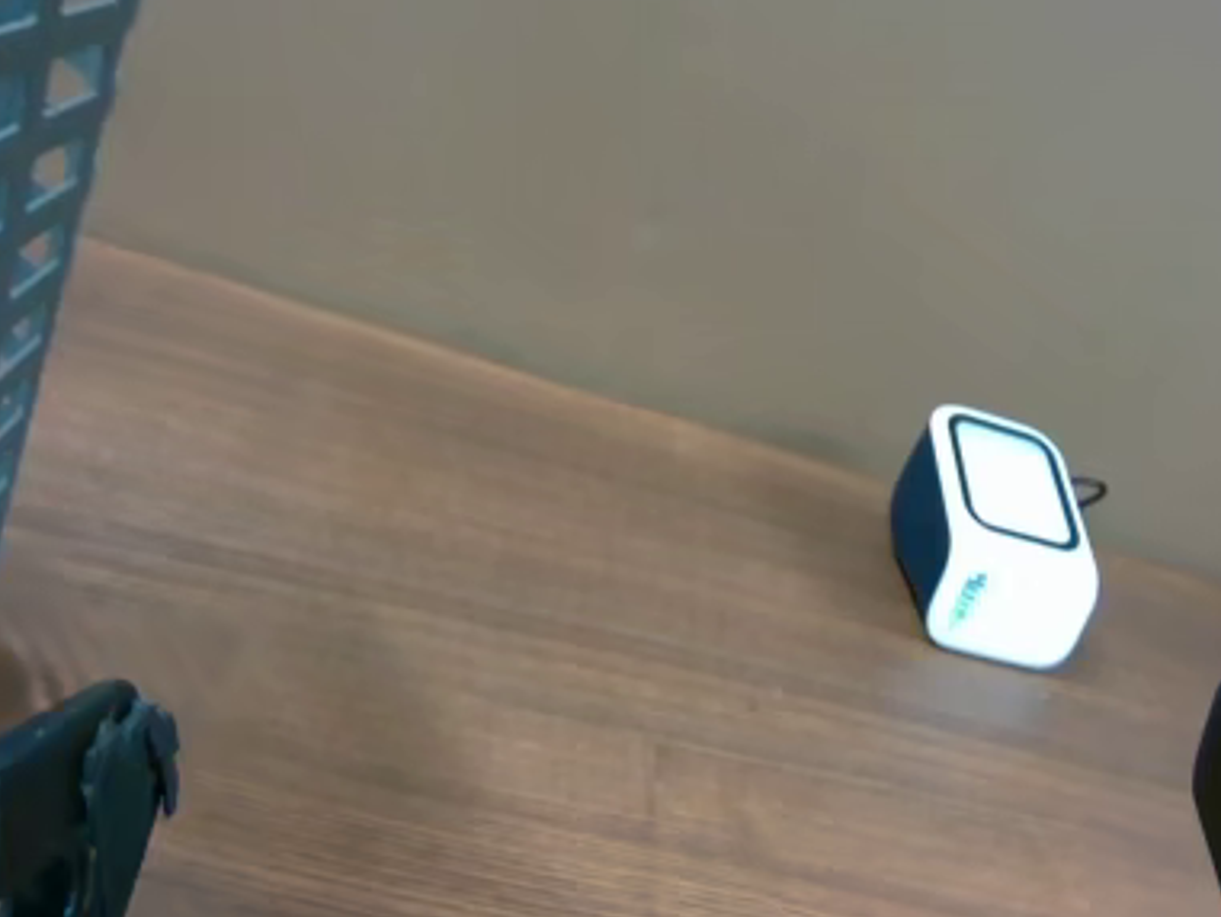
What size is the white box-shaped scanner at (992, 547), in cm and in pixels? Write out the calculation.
Real span ≈ 14.8 cm
Endpoints: (950, 404), (1027, 666)
Span in pixels = √((1027 - 950)² + (666 - 404)²) = 273 px
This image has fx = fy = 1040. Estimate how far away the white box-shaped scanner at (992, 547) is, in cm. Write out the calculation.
Depth = focal length · real span / span in pixels = 1040 · 14.8 / 273 = 56.4 cm
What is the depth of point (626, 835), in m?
0.373
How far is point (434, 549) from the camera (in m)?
0.479
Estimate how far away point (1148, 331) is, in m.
0.673
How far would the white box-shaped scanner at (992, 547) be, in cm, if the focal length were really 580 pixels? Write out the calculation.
Depth = focal length · real span / span in pixels = 580 · 14.8 / 273 = 31.4 cm
